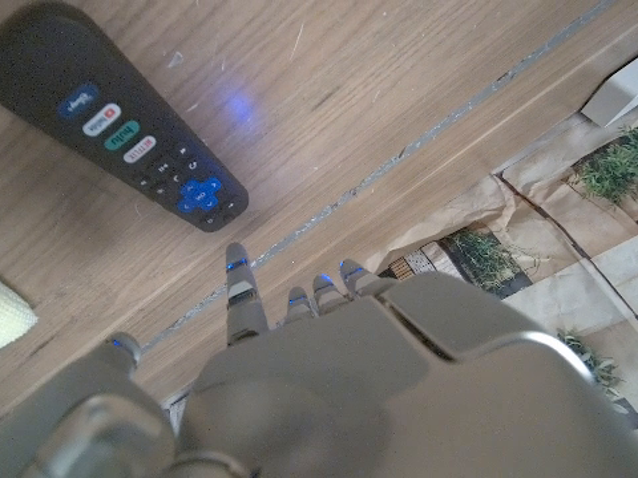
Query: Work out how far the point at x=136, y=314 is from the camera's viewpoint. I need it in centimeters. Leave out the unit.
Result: 26.4
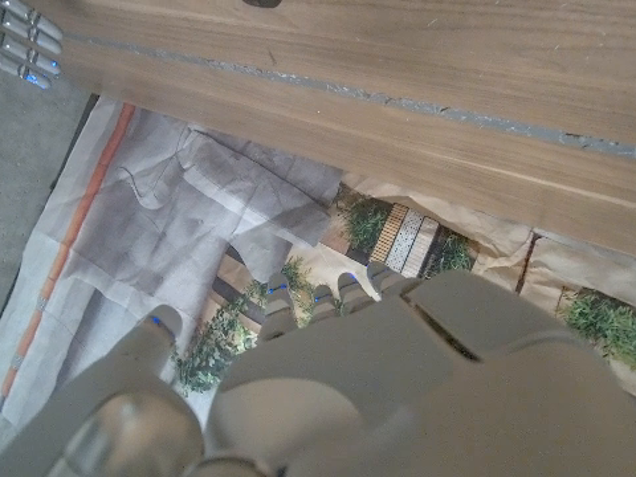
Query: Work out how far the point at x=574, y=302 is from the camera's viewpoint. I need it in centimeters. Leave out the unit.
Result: 47.6
